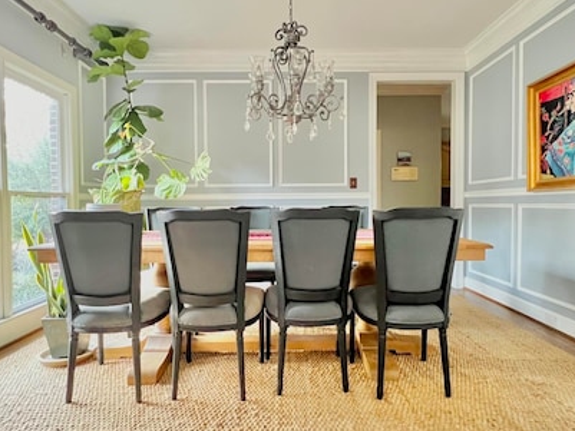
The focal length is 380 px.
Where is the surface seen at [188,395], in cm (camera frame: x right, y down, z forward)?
(-48, 88, 187)

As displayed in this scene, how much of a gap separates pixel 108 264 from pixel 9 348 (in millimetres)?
1440

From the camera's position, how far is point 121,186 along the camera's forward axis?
276cm

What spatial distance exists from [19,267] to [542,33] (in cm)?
428

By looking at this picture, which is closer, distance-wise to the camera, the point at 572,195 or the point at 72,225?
the point at 72,225

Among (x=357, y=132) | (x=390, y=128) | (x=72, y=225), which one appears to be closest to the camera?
(x=72, y=225)

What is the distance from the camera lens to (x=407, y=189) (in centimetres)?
573

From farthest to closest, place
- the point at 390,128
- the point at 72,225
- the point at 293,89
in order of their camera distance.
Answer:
the point at 390,128 > the point at 293,89 > the point at 72,225

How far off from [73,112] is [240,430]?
10.2 feet

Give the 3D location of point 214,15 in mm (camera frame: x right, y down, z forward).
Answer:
(-606, -1674, 3184)

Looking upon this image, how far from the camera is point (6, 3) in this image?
2.59 metres

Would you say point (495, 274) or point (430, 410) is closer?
point (430, 410)

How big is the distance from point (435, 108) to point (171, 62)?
150 inches

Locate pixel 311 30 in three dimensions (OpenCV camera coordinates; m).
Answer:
(0.23, -1.71, 3.51)

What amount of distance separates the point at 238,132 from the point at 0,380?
2.89 m

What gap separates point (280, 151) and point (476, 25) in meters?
2.19

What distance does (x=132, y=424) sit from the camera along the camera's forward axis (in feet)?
5.34

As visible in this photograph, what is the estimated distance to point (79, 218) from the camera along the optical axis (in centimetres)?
169

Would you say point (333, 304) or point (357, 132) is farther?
point (357, 132)

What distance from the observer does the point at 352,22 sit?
10.9 ft

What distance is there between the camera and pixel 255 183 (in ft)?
13.7

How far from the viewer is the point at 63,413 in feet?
5.67

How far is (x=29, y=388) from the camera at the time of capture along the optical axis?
197 cm
